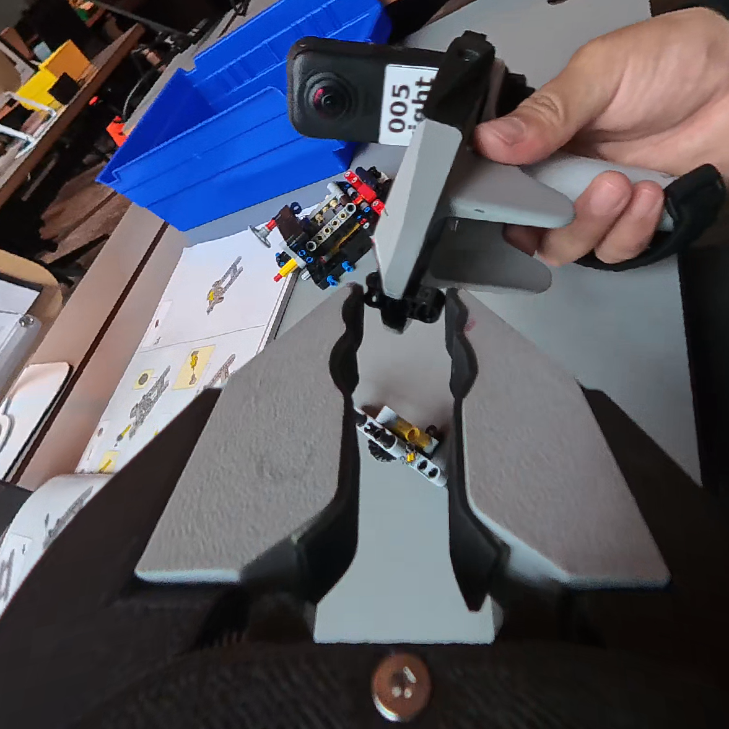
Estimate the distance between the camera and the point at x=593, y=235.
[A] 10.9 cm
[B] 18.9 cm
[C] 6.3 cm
[B]

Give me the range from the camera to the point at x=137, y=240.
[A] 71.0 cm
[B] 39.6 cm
[A]

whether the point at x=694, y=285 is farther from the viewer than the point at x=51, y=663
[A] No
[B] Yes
[B]

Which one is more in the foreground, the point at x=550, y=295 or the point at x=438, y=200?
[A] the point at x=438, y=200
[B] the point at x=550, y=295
[A]

